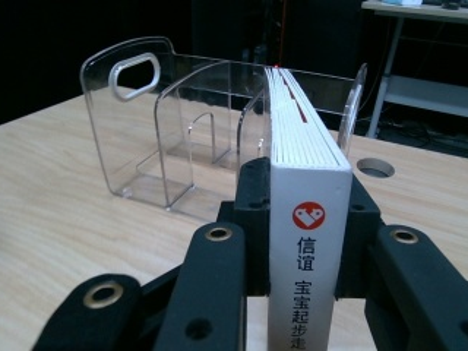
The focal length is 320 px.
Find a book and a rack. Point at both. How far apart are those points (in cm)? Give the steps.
Book: pixel (303, 220), depth ≈ 7.3 cm
Rack: pixel (168, 138), depth ≈ 29.7 cm
Gap across the image ≈ 11.0 cm
Depth gap = 29.7 − 7.3 = 22.4 cm
Straight-line distance = √(gap across the image² + depth gap²) = √(11.0² + 22.4²) = 25.0 cm
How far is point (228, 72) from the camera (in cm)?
38.1
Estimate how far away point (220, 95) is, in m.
0.39
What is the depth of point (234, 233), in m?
0.07
